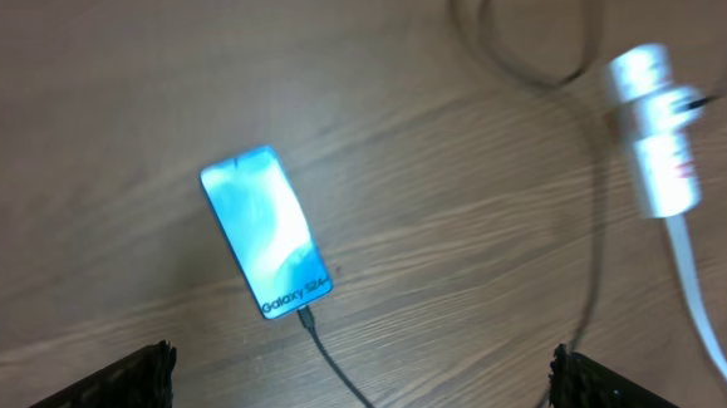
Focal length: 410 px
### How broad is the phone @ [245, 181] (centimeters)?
7.5

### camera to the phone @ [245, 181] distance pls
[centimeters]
39.1

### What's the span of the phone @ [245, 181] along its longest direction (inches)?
6.2

